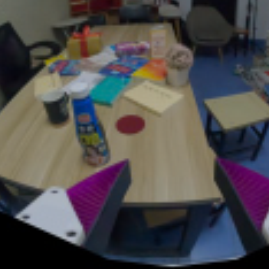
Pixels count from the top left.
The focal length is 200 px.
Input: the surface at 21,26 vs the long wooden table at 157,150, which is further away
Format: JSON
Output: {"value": "surface at 21,26"}
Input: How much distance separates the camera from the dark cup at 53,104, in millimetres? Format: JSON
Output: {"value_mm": 601}
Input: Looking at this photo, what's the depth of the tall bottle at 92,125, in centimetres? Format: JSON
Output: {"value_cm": 45.1}
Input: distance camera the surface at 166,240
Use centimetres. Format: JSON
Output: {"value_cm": 107.9}
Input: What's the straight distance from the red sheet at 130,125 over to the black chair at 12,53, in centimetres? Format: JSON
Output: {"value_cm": 168.3}
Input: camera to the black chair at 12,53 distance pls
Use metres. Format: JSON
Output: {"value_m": 1.593}
